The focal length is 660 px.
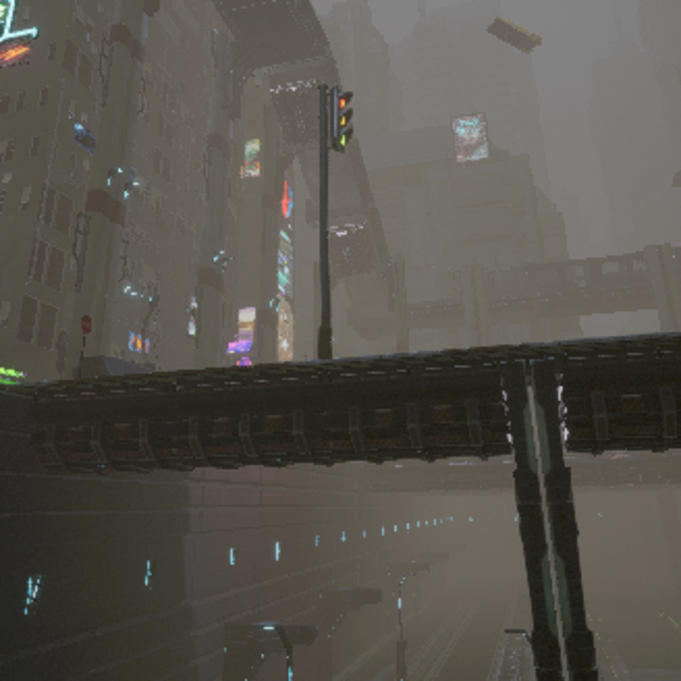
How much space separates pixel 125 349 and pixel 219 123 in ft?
50.6

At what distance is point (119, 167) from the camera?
3009 centimetres

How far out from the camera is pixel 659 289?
189ft

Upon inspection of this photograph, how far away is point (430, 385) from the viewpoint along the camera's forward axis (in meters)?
15.1

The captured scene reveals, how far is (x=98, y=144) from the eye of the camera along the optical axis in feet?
95.6

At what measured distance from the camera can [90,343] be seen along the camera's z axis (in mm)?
27545

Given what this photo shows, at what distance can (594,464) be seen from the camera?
46.5m

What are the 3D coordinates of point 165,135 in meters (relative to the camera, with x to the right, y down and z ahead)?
(-13.11, -15.52, 47.97)

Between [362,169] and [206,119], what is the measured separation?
14.6 meters

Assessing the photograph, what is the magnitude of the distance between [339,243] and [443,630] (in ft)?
104

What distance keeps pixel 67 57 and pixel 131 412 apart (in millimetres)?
26884

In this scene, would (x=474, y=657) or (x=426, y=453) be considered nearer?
(x=426, y=453)

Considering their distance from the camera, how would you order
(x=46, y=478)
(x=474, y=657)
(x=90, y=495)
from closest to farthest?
(x=46, y=478) < (x=90, y=495) < (x=474, y=657)

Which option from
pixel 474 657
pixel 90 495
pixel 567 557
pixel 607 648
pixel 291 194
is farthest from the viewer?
pixel 291 194

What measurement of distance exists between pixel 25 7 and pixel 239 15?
12417mm

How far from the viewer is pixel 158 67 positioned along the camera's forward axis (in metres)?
47.4

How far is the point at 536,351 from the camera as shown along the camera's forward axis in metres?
14.8

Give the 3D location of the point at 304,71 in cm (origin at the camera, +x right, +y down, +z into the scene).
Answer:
(-261, -1960, 4554)

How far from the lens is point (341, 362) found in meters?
15.0

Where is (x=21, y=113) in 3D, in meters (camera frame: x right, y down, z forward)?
(-16.98, -12.27, 34.07)

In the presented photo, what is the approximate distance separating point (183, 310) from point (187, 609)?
90.3 ft

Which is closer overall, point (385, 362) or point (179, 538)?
point (385, 362)

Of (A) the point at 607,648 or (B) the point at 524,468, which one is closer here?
(B) the point at 524,468
